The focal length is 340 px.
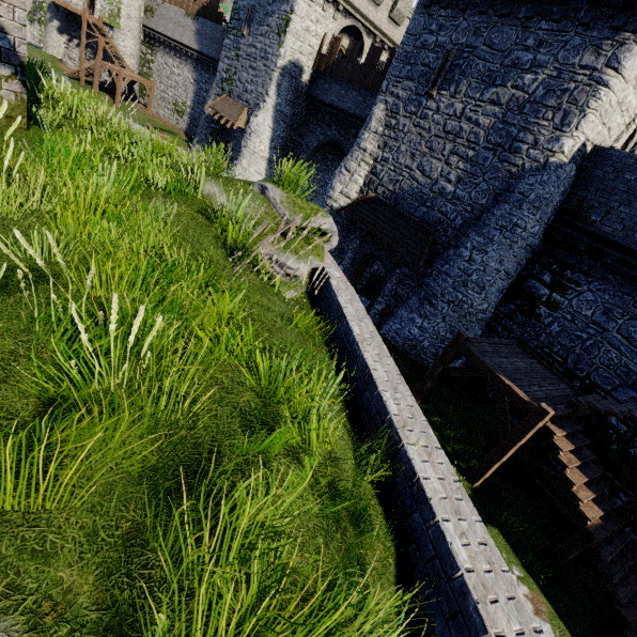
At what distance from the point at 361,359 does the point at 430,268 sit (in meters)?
11.8

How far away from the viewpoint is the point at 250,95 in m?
25.9

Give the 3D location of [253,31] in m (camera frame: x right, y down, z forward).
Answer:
(-4.78, -21.29, 25.36)

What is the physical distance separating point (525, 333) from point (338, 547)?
14.3 m

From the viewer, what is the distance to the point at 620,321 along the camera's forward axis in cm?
1163

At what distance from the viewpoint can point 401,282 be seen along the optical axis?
16504 mm

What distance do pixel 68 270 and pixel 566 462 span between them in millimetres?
10684

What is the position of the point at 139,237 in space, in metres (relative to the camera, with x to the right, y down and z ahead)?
(-2.15, -0.97, 4.13)

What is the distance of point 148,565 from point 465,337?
10154mm

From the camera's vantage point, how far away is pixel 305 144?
86.6 feet

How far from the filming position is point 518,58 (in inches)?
494

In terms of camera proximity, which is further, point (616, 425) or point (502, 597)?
point (616, 425)

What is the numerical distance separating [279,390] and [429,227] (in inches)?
562

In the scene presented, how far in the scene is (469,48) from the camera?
1385cm

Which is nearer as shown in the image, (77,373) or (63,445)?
(63,445)

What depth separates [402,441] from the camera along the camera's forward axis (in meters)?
3.49

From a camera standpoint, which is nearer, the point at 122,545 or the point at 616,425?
the point at 122,545

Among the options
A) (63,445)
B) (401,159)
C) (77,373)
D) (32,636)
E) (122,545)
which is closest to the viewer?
(32,636)

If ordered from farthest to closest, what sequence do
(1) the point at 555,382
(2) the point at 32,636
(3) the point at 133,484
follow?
1. (1) the point at 555,382
2. (3) the point at 133,484
3. (2) the point at 32,636

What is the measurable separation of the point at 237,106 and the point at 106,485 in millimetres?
30884

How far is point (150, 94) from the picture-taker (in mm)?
36505

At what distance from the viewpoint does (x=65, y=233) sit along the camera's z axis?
358cm

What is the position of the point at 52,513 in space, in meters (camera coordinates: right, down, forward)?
(-1.40, 1.03, 1.81)
